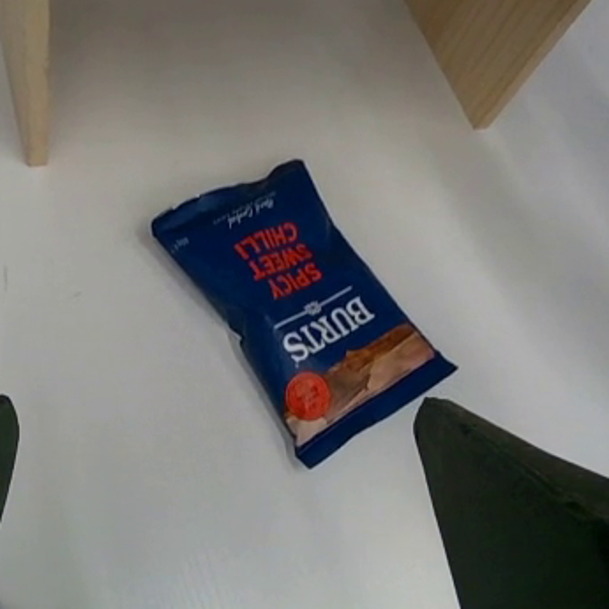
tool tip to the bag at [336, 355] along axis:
8 inches.
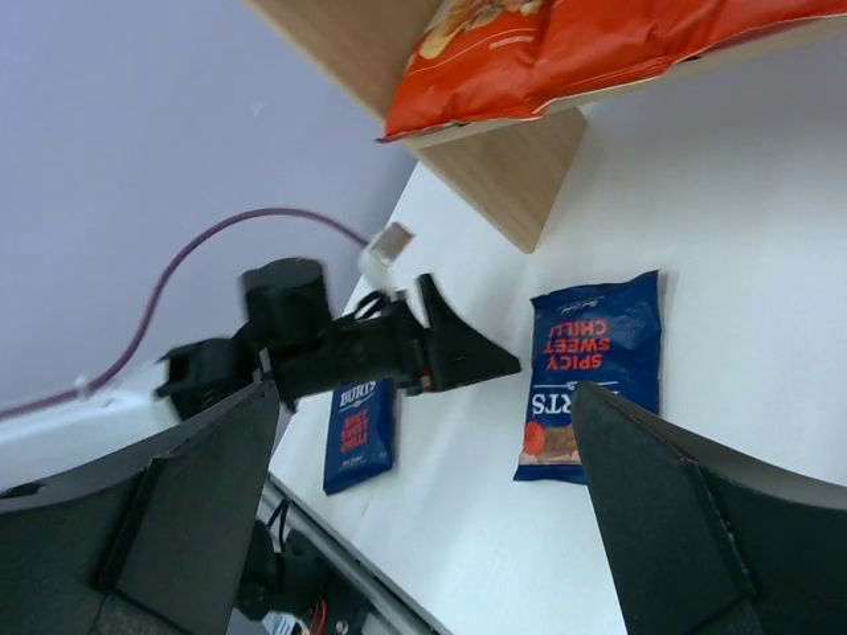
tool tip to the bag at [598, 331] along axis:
9 inches.
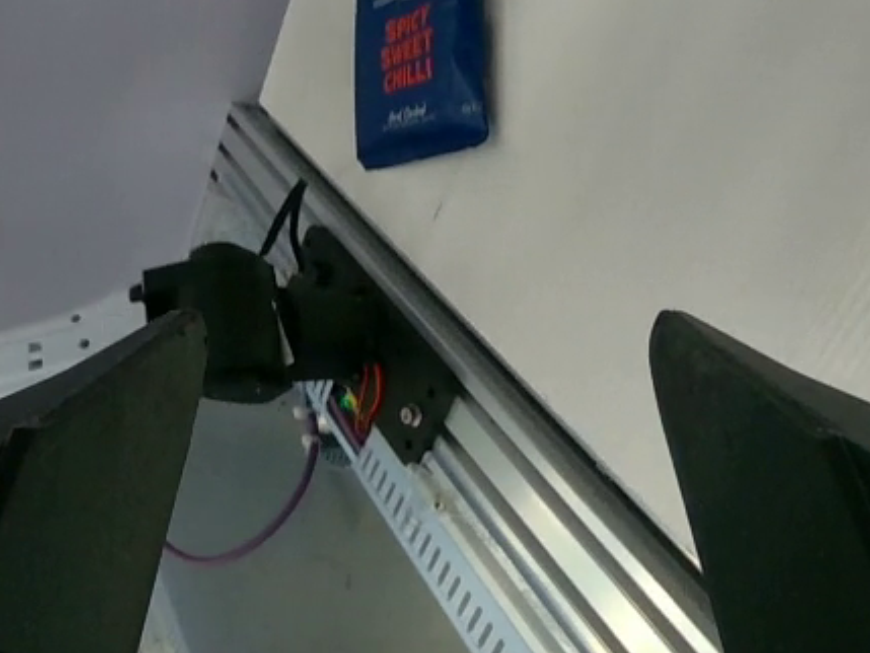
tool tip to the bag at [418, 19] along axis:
13 inches.
